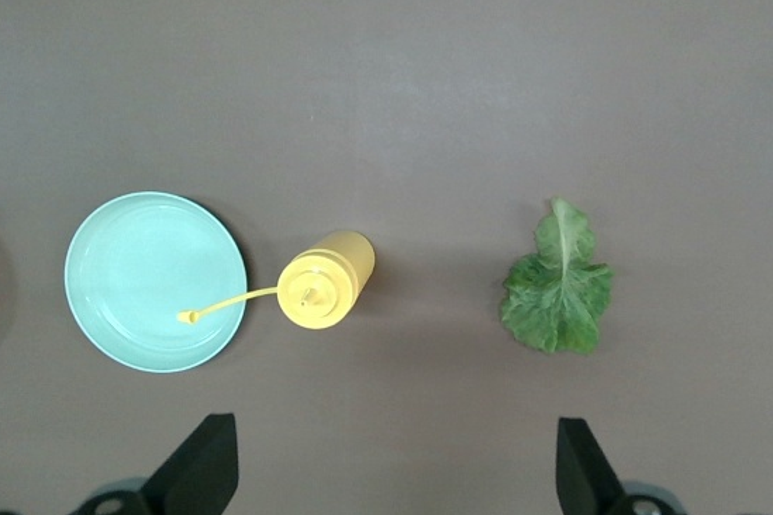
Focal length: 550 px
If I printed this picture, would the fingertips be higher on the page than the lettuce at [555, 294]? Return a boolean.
False

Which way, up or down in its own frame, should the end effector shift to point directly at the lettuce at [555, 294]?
Down

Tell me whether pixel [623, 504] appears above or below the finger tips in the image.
Below

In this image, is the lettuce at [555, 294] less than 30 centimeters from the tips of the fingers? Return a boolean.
False

